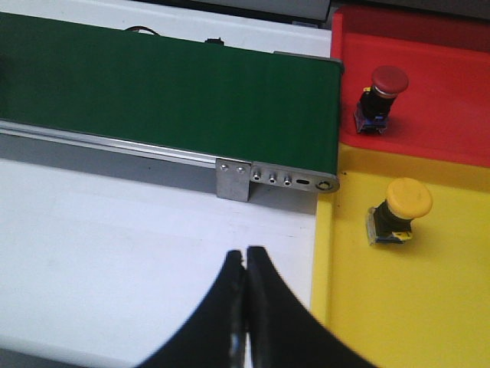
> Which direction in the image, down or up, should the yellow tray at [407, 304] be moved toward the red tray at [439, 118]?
Up
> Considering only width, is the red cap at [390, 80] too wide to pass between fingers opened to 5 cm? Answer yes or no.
No
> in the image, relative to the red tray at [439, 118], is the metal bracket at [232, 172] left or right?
Left
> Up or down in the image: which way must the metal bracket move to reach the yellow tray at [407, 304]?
Down
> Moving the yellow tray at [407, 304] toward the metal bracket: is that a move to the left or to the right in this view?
Left
